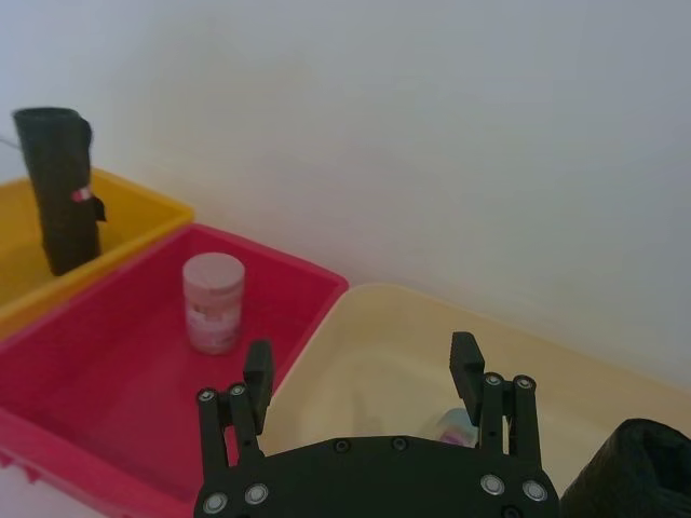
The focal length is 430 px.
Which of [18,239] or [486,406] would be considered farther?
[18,239]

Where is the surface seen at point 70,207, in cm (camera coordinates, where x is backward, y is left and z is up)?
(-37.8, 24.9, 4.6)

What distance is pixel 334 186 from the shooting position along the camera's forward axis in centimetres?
43.6

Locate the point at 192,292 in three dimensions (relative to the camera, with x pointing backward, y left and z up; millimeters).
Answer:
(-334, 122, -27)

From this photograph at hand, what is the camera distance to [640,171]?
324mm

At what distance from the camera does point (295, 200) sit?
462 mm

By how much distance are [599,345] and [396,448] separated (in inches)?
14.60

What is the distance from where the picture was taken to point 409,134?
15.03 inches

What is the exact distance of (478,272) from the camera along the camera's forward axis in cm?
41.9

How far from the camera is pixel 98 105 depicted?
51.0 cm

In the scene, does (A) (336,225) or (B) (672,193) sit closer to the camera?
(B) (672,193)

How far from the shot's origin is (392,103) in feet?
1.23

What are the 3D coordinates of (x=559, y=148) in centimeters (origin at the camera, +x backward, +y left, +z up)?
(-33.9, -17.1, 8.9)

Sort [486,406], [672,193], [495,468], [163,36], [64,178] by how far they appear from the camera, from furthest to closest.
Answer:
1. [163,36]
2. [64,178]
3. [672,193]
4. [486,406]
5. [495,468]

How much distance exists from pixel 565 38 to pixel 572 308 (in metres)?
0.23

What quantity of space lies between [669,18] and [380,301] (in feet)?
0.95

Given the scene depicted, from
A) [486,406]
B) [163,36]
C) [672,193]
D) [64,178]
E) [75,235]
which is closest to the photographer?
[486,406]

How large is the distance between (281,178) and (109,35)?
0.796 feet

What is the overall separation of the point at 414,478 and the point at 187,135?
46.7 centimetres

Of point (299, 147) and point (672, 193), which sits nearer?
point (672, 193)

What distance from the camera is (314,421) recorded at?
346 millimetres

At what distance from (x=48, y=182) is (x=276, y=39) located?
23.8 centimetres

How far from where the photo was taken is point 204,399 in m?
0.15
